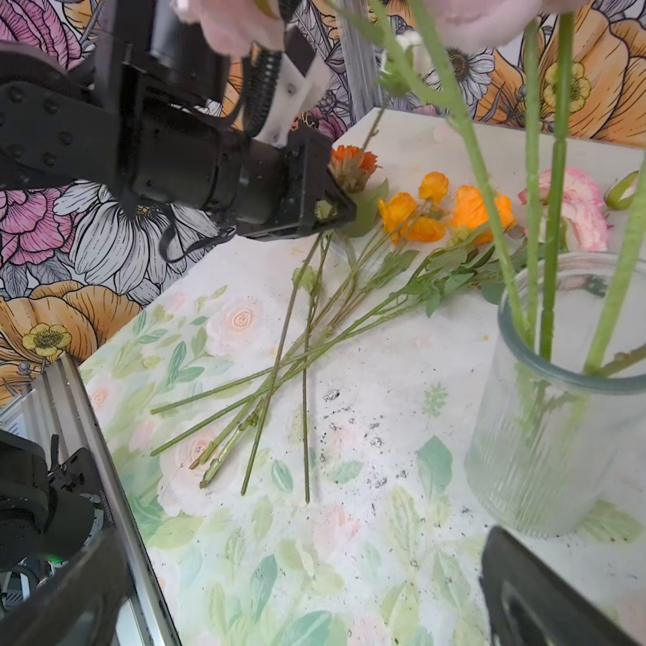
Using a depth slice that isolates whichever of the vase at 557,418 and the pink flower at 583,196 is nearer, would the slice contain the pink flower at 583,196? Answer in JSON. Answer: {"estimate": "no"}
In a camera coordinate system whose z axis points into the scene, would the smooth green stem at 533,297 sit at a higher z than the pink flower at 583,196? Answer in JSON. Answer: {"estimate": "no"}
